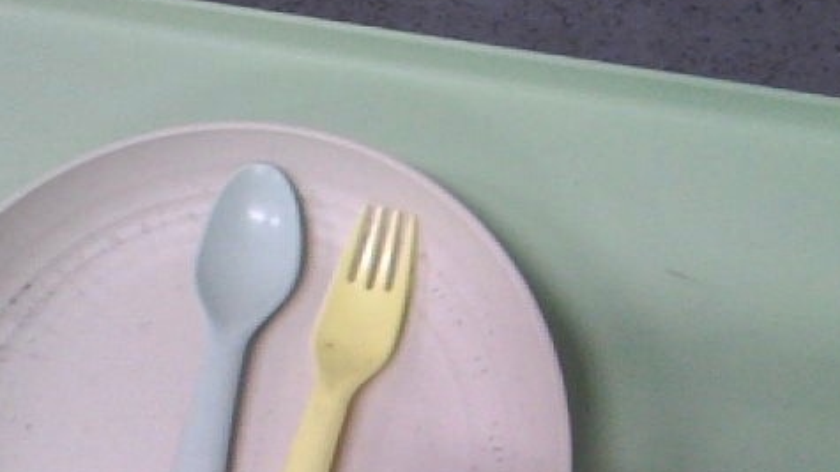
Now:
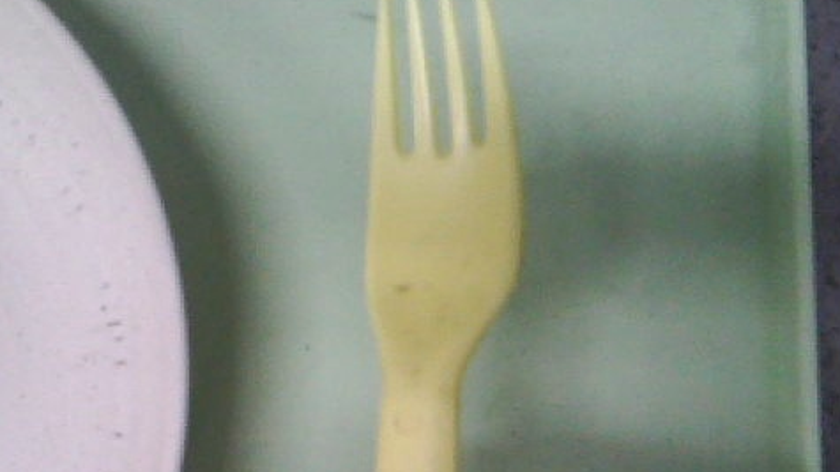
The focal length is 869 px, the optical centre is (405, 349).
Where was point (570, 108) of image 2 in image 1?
[812, 344]
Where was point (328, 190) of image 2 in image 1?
[636, 375]
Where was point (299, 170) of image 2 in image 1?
[618, 359]
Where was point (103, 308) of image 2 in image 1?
[485, 435]
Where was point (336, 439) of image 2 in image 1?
out of view
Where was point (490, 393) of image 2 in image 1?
out of view
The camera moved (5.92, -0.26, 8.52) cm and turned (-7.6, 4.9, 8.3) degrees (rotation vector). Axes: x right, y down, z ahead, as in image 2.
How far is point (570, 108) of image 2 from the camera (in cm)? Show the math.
Match in image 1: (812, 344)
Lens distortion: small
With the camera's turn undone = (812, 344) rotated by (7.6, -4.9, -8.3) degrees = (717, 178)
Disparity in x = 717 - 570 = 147 px
Pixels from centre = 717 - 405 = 312 px
Depth = (focal length * move right - pixels from centre * move ahead) / disparity = (869 * 5.92 - 312 * 8.52) / 147 = (5144.48 - 2658.24) / 147 = 2486.24 / 147 = 16.9 cm
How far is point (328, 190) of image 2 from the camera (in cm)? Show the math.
Match in image 1: (636, 375)
Lens distortion: small
With the camera's turn undone = (636, 375) rotated by (7.6, -4.9, -8.3) degrees = (553, 232)
Disparity in x = 553 - 328 = 225 px
Pixels from centre = 553 - 405 = 148 px
Depth = (focal length * move right - pixels from centre * move ahead) / disparity = (869 * 5.92 - 148 * 8.52) / 225 = (5144.48 - 1260.96) / 225 = 3883.52 / 225 = 17.3 cm
